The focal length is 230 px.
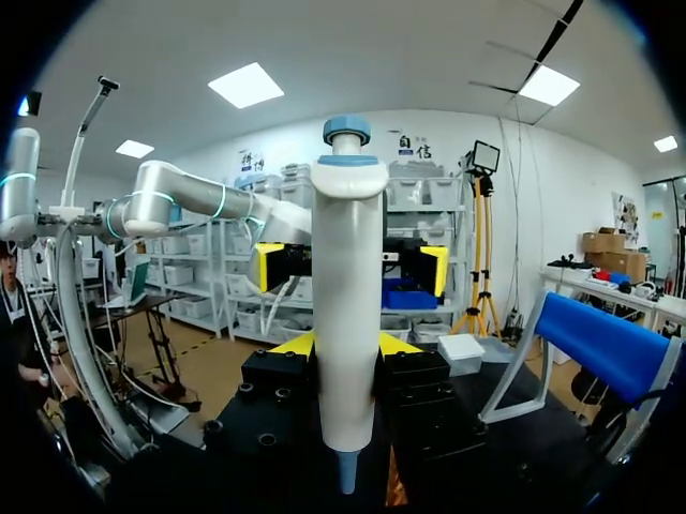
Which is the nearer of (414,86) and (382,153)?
(414,86)

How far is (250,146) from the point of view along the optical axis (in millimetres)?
2594

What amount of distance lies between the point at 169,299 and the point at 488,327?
2.969 meters

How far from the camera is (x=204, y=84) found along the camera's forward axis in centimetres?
140.2

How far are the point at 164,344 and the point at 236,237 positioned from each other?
1.336 meters

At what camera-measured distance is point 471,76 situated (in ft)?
4.647

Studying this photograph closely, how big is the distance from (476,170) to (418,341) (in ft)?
4.790

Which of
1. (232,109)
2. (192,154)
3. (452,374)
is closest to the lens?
(452,374)

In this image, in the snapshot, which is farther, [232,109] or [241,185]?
[241,185]

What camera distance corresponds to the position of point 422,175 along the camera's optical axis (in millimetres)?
2210

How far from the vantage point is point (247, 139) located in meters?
2.603

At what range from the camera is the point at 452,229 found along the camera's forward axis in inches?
80.74

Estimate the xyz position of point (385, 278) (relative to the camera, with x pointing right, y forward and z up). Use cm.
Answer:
(38.5, 229.3, -29.4)

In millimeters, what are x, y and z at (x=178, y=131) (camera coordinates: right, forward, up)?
(-2302, 2105, 1621)

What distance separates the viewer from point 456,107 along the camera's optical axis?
79.45 inches

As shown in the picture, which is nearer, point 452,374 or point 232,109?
point 452,374

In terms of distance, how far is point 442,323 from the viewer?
211.3cm

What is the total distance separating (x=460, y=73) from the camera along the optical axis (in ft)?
4.642

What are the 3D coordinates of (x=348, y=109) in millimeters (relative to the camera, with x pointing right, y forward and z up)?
(13, 2276, 1639)

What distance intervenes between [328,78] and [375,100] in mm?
615

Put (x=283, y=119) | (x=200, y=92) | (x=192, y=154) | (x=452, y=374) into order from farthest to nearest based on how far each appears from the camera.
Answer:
(x=192, y=154), (x=283, y=119), (x=200, y=92), (x=452, y=374)

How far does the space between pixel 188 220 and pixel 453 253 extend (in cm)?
315.4

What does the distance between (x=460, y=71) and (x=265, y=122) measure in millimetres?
2330
